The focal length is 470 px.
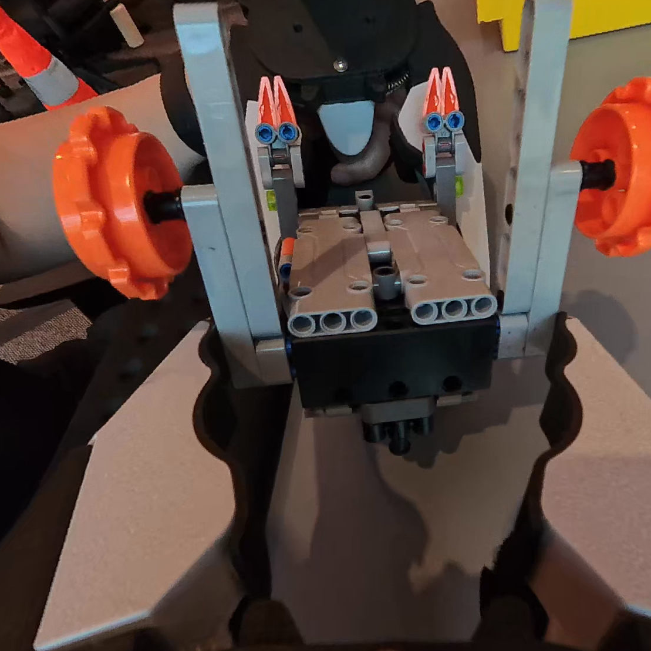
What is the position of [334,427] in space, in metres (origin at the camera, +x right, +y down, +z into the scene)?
(0.006, 0.045, 0.205)

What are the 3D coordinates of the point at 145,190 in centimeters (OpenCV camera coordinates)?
(-3.8, -2.9, 11.3)

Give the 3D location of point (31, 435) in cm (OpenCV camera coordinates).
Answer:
(-16.7, 6.6, 30.3)

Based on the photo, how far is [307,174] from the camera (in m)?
0.24

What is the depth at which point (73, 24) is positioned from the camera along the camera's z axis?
2.13 metres

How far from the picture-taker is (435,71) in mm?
181

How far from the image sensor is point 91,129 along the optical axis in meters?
0.11

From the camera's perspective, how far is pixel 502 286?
0.12m

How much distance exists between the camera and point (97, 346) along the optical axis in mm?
435

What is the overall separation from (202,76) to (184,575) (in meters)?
0.09

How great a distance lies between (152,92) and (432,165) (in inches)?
8.02

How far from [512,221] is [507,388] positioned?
10.0cm

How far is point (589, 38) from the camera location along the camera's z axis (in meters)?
0.34

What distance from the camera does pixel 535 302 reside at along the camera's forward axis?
119mm

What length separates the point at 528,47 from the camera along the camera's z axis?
0.311 ft
